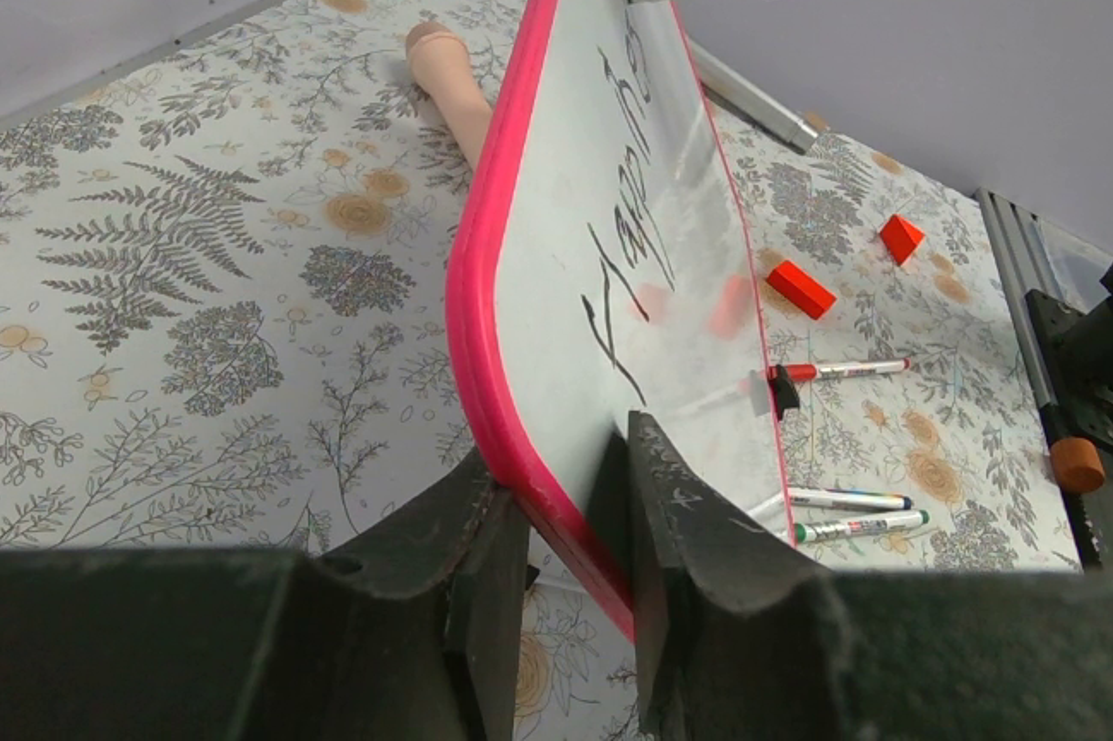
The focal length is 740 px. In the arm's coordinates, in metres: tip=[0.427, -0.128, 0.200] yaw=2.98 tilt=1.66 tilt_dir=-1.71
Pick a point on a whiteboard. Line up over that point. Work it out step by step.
Whiteboard: pixel (605, 326)
Spot straight below the gripper: (574, 430)
Offset right in the image: about 0.003 m
Offset up in the image: about 0.020 m
Image right, in the arm's axes = (cos(yaw), sin(yaw)) = (cos(2.98), sin(2.98)) = (-0.987, 0.161)
Image up, in the arm's axes = (-sin(yaw), cos(yaw)) = (-0.161, -0.987)
Move = offset right * image right + offset up * image up = 0.003 * (-0.987, 0.161) + 0.020 * (-0.161, -0.987) = (-0.006, -0.019) m
Target = tip + move = (0.427, -0.128) + (-0.006, -0.019) = (0.421, -0.147) m
Distance to move = sqrt((-0.006)^2 + (-0.019)^2) = 0.01992 m
Lined up to begin with (within 0.02 m)? 0.01992 < 0.02, so yes
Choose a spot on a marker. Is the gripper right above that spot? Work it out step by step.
Marker: pixel (872, 526)
Spot straight below the gripper: (574, 430)
Offset right in the image: about 0.243 m
Offset up in the image: about 0.134 m (measured parallel to the ground, though from here the point appears below the landing spot)
Image right, in the arm's axes = (cos(yaw), sin(yaw)) = (cos(2.98), sin(2.98)) = (-0.987, 0.161)
Image up, in the arm's axes = (-sin(yaw), cos(yaw)) = (-0.161, -0.987)
Move = offset right * image right + offset up * image up = 0.243 * (-0.987, 0.161) + 0.134 * (-0.161, -0.987) = (-0.261, -0.093) m
Target = tip + move = (0.427, -0.128) + (-0.261, -0.093) = (0.166, -0.221) m
Distance to move = sqrt((-0.261)^2 + (-0.093)^2) = 0.277 m
Lined up (within 0.02 m)? 0.277 >= 0.02, so no
